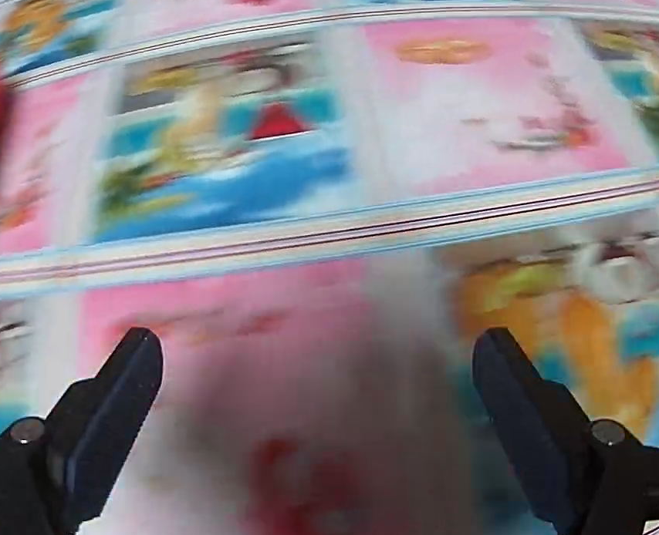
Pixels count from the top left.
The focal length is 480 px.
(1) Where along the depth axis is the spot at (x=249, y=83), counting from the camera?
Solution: It's about 23.1 centimetres away.
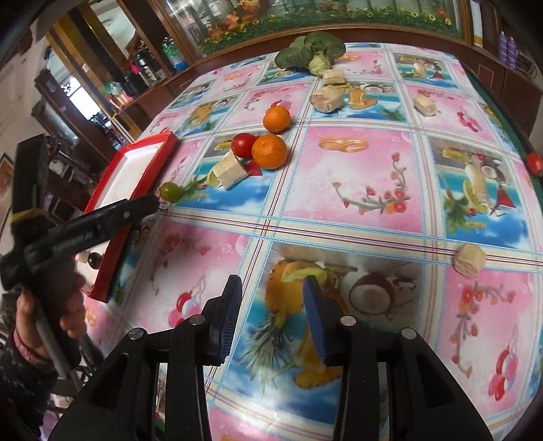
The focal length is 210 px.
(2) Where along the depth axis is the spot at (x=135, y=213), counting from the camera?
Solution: It's about 14.6 centimetres away.
